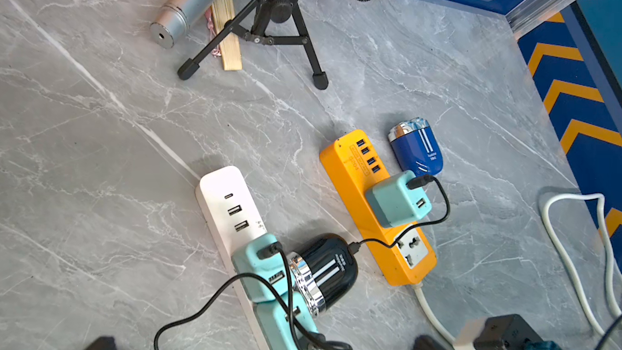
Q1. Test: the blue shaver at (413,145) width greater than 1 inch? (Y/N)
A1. Y.

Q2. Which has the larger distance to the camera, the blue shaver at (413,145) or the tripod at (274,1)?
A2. The blue shaver.

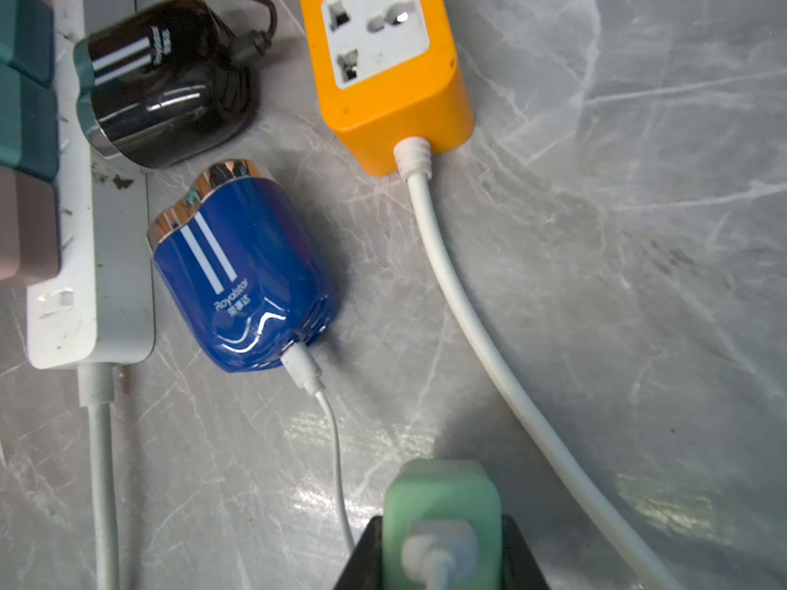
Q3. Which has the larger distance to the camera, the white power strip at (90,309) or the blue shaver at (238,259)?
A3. The white power strip.

